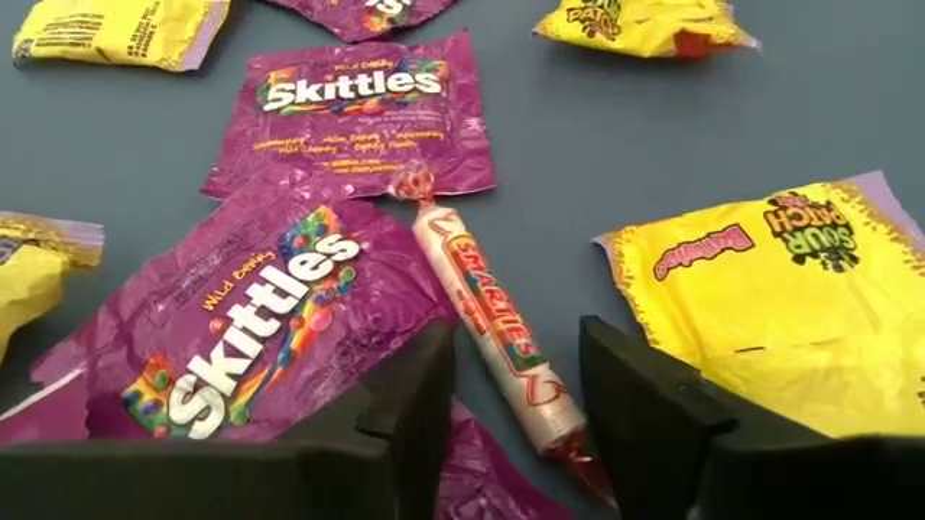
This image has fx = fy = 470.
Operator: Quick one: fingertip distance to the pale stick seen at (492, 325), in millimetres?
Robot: Approx. 10 mm.
